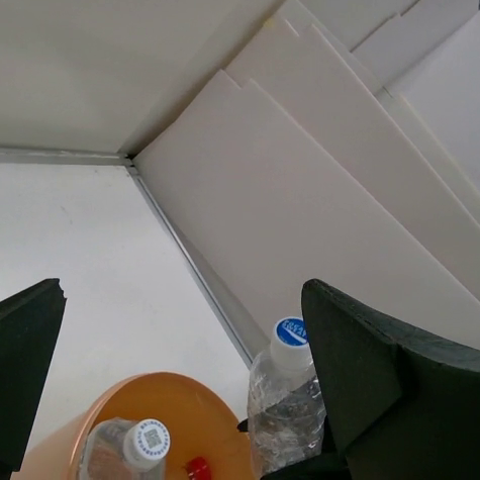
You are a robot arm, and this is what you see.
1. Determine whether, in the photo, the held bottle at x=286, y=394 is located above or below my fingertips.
The held bottle at x=286, y=394 appears below the fingertips in the photo.
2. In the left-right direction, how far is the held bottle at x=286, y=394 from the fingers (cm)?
It comes to 8.7 cm to the right.
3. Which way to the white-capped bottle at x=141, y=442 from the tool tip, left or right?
Easy: left.
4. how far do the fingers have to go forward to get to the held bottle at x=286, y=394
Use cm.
3.6 cm more.
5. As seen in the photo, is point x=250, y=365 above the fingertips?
No.
